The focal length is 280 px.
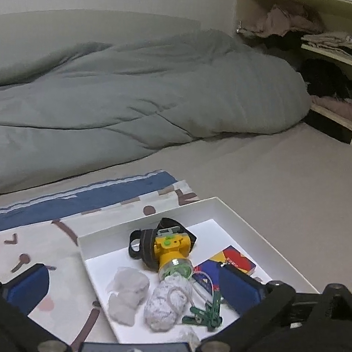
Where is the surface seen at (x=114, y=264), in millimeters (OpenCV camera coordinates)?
(-94, 136, 407)

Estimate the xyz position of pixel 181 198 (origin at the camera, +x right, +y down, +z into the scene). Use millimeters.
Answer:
(11, 43, 548)

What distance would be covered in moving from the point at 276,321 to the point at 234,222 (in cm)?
41.4

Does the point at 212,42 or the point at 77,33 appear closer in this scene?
the point at 77,33

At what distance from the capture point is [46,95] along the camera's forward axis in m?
0.631

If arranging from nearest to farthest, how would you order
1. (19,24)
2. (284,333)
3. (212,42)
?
1. (284,333)
2. (19,24)
3. (212,42)

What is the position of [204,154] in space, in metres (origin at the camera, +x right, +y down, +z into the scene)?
(0.081, -0.060, 0.783)

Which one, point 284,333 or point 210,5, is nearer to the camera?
point 284,333

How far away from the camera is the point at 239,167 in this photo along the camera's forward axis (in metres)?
0.750

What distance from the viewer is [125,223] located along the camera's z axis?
0.429m

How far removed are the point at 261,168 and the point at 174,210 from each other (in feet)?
1.254

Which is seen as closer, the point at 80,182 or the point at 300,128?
the point at 80,182

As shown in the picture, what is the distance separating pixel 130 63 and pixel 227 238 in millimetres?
685

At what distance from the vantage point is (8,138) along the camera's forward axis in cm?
53.6

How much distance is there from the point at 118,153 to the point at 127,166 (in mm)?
41

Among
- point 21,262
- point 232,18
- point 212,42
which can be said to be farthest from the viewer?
point 232,18

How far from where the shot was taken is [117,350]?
0.057 meters

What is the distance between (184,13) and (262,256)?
1188 mm

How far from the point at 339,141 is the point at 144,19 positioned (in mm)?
983

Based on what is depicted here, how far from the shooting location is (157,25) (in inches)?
44.45

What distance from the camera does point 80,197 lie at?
1.746 feet

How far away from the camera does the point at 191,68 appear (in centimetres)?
97.6

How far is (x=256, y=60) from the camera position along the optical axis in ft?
3.571
